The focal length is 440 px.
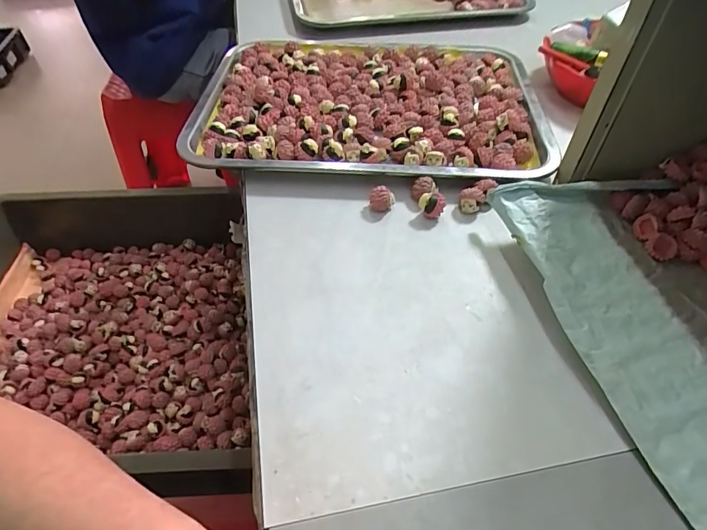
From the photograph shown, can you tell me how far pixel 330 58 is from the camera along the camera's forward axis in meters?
0.529

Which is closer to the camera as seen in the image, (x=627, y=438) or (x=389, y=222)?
(x=627, y=438)

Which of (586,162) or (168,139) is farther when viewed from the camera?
(168,139)

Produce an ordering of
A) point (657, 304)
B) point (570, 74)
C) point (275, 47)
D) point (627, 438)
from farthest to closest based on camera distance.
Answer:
point (275, 47) > point (570, 74) > point (657, 304) > point (627, 438)

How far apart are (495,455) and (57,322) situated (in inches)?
24.44

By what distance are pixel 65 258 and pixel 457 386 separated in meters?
0.727

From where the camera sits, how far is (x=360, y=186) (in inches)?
15.60

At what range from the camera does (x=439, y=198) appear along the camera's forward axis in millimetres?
370

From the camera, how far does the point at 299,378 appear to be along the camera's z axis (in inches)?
11.00

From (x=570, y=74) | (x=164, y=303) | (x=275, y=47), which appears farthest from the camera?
(x=164, y=303)

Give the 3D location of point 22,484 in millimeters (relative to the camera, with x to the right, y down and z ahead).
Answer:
(-162, 108, 217)

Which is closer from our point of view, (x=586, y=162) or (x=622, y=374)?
(x=622, y=374)

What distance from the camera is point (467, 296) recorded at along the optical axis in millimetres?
319

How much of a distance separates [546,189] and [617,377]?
0.153 m

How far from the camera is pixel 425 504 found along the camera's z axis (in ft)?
0.758

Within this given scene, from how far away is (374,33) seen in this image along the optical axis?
62.9cm

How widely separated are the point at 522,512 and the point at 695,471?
0.093 m

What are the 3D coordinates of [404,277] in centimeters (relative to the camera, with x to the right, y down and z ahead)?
(3.8, 0.9, 33.5)

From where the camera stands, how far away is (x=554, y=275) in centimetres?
29.5

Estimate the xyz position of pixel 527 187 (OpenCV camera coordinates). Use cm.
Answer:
(13.6, -6.0, 34.6)

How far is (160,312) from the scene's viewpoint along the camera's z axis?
630 millimetres

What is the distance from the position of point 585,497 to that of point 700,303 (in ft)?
0.537

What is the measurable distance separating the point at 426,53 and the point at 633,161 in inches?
10.71
